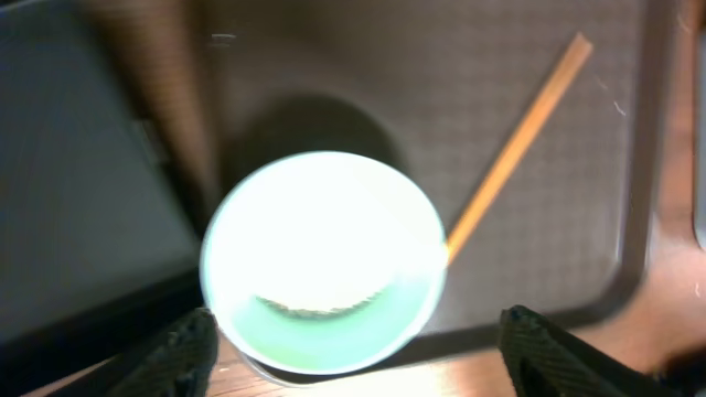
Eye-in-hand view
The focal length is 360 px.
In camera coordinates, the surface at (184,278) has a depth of 8.5 inches.
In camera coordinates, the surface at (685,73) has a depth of 10.0 inches.
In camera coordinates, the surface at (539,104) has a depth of 9.3 inches.
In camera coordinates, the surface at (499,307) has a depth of 10.3 inches.
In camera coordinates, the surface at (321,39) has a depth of 8.0 inches.
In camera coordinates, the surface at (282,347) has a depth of 7.8 inches.
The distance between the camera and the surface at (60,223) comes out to 7.8 inches.
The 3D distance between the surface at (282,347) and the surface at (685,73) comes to 13.0 inches.
